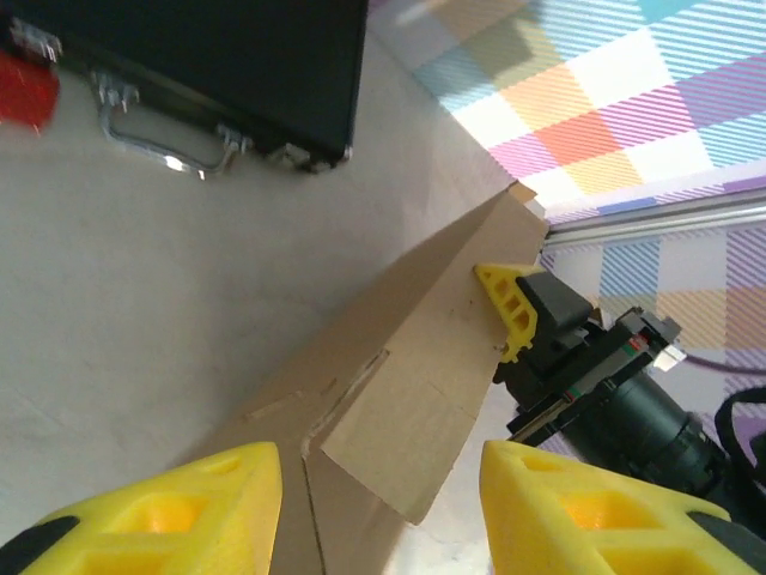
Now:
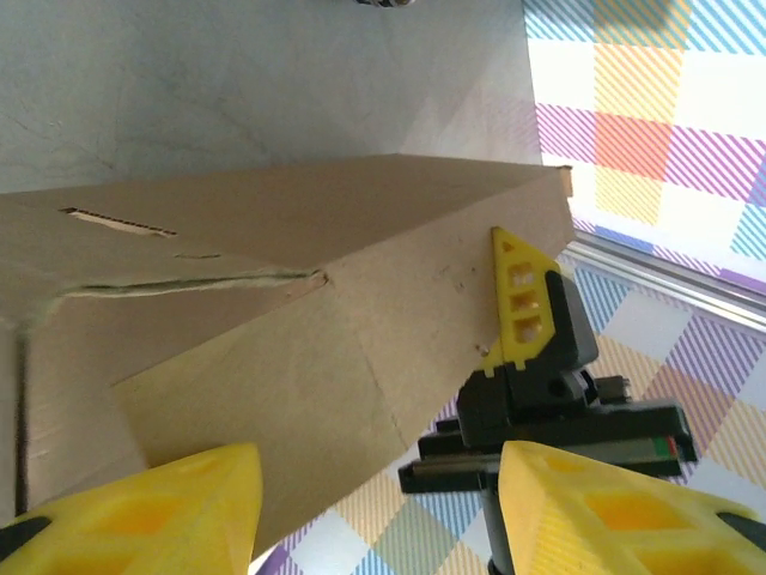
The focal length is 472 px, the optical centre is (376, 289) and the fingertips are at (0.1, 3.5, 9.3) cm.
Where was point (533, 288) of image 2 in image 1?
[513, 293]
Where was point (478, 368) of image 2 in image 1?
[503, 360]
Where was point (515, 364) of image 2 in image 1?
[526, 346]
